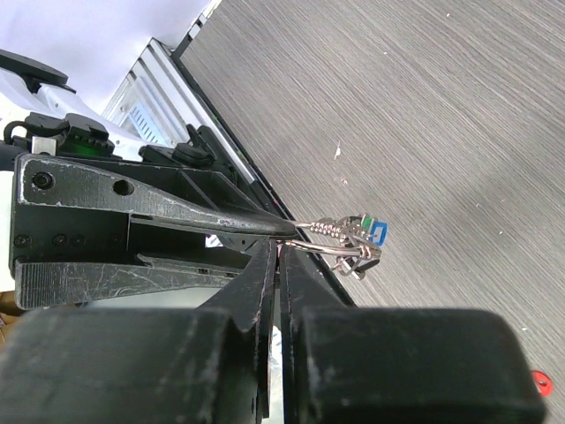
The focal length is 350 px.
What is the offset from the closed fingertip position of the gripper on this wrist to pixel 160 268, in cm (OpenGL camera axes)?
(-5.8, -1.0, -2.0)

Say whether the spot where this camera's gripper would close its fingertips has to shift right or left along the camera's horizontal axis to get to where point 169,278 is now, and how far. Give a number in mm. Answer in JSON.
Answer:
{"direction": "left", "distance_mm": 53}

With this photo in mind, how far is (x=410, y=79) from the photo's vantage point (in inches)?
15.47

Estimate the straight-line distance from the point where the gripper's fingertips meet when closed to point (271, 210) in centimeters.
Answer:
33.0

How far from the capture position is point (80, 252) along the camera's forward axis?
17.0 cm

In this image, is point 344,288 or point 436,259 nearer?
point 436,259

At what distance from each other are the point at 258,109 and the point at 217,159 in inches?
3.67

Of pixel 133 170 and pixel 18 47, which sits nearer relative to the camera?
pixel 133 170

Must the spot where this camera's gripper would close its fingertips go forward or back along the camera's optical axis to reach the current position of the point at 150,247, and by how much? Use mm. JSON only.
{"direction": "forward", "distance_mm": 37}

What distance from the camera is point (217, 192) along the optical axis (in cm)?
19.9

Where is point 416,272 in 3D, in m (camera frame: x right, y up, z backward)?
(0.147, -0.068, -0.383)

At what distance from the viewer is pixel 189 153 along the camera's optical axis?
410 millimetres

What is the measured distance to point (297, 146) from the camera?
1.513ft

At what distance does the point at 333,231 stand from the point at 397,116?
0.261 metres

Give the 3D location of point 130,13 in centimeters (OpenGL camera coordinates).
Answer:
(-24.9, 32.1, -55.4)

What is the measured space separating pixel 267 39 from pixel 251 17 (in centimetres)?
5.0

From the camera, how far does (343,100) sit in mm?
431

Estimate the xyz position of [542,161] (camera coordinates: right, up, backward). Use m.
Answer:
(0.250, 0.049, -0.331)

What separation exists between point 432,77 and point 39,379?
430 millimetres

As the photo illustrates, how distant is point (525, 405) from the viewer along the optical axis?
29 millimetres

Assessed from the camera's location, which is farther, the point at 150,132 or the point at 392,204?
the point at 150,132

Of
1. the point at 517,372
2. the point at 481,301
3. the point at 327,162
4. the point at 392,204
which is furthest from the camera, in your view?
the point at 327,162

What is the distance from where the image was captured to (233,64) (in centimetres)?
51.9

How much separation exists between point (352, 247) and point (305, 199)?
0.264 meters

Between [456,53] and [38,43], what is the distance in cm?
58.2

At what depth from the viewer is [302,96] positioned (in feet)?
1.508

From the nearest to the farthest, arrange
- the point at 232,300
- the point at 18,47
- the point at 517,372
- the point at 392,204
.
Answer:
the point at 517,372, the point at 232,300, the point at 392,204, the point at 18,47
